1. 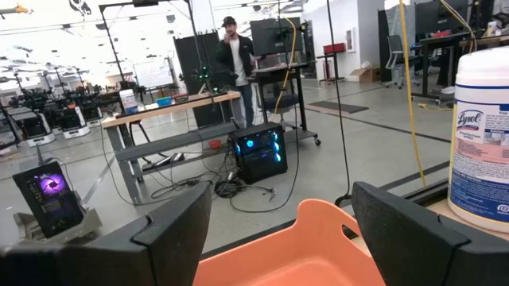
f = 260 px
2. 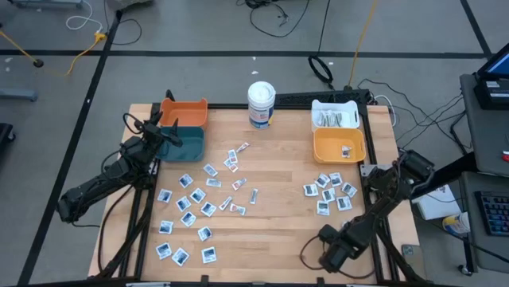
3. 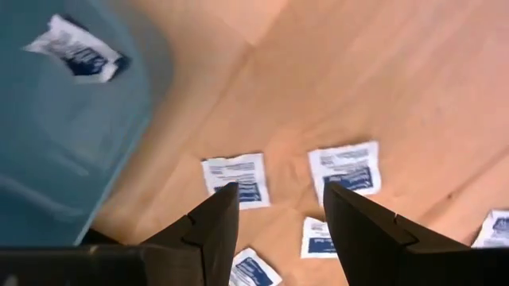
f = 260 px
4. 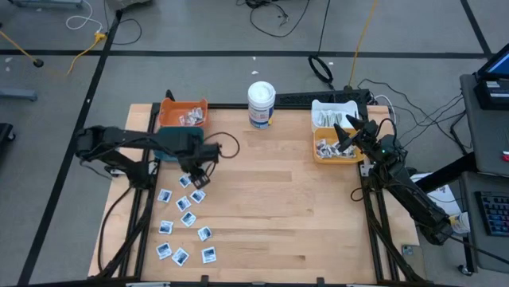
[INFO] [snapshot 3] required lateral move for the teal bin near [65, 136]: left
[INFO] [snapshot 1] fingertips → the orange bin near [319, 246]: 23.5 cm
